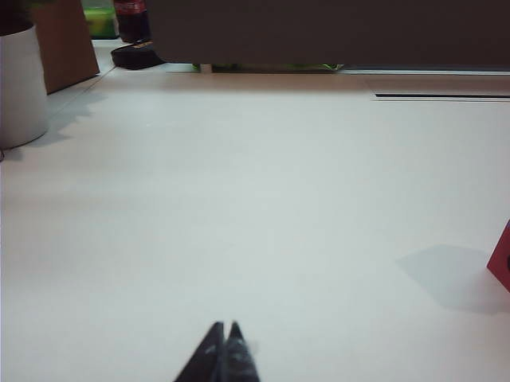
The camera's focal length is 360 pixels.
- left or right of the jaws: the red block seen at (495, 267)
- Right
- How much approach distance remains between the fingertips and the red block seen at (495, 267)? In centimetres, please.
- 16.6 cm
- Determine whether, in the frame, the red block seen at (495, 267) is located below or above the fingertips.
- Above
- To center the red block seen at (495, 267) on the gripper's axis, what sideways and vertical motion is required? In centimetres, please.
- Right by 19.7 cm / down by 11.7 cm
